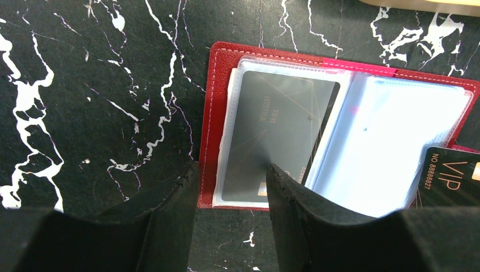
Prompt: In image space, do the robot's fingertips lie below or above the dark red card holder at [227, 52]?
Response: The robot's fingertips appear below the dark red card holder at [227, 52] in the image.

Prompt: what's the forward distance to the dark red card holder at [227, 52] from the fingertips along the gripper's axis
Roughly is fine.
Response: 0.03 m in the pointing direction.

